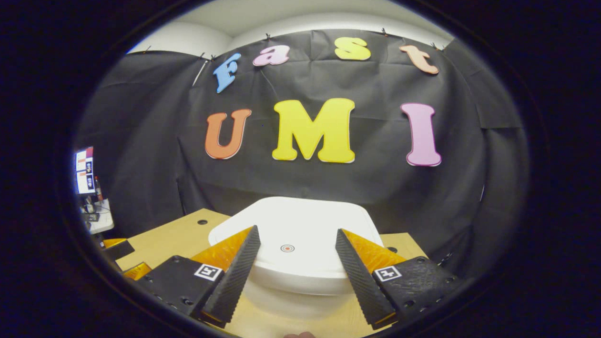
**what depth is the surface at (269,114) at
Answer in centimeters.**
~63.2 centimeters

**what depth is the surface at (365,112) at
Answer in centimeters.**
~51.8 centimeters

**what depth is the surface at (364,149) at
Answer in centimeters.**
~52.6 centimeters

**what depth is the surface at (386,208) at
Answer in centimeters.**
~51.3 centimeters

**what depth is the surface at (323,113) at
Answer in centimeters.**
~56.1 centimeters

